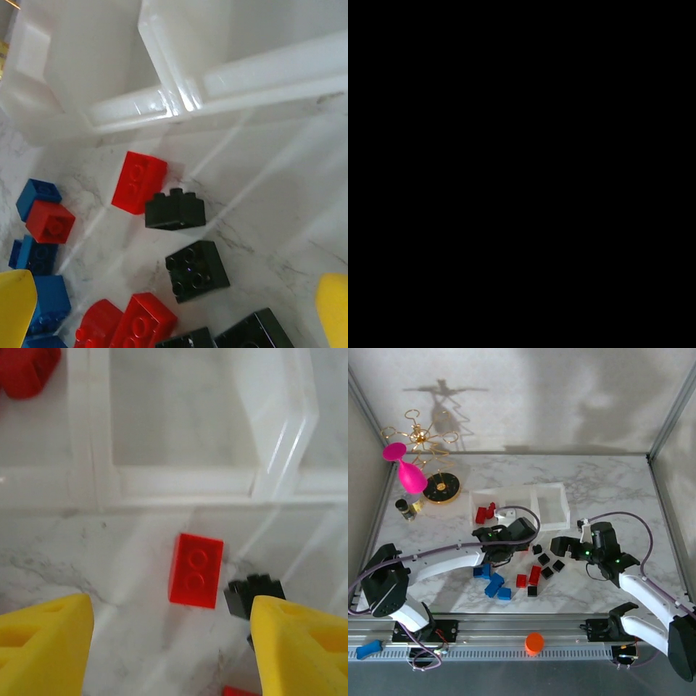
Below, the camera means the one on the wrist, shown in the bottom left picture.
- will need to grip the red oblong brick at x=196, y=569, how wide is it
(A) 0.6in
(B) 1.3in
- B
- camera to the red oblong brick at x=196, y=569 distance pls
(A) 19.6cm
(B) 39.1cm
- A
